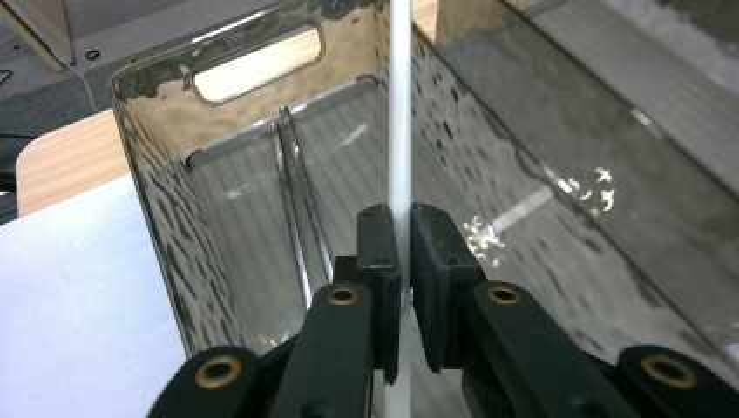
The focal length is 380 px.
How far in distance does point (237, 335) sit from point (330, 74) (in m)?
0.180

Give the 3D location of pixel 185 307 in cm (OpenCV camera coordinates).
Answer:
(-6.8, 3.7, 14.0)

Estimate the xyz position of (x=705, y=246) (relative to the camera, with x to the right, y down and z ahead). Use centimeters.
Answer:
(14.3, 1.6, 16.0)

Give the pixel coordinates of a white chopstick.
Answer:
(401, 112)

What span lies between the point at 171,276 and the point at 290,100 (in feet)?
0.538

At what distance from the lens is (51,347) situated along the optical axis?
0.677 ft

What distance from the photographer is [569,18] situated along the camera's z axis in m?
0.301

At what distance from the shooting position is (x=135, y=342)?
0.672 feet

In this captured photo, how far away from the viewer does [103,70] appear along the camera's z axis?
4.260ft

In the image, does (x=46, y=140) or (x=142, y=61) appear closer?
(x=142, y=61)

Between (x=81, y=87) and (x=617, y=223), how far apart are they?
1.592m

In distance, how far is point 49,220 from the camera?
245 millimetres

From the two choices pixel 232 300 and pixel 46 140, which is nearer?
pixel 232 300

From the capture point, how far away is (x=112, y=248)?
23.3cm

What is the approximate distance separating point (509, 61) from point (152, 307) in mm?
249

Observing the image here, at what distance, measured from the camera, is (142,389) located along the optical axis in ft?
0.635

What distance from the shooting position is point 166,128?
23.4 centimetres

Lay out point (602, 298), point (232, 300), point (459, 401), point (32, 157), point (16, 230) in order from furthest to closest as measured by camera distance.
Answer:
1. point (32, 157)
2. point (16, 230)
3. point (232, 300)
4. point (459, 401)
5. point (602, 298)
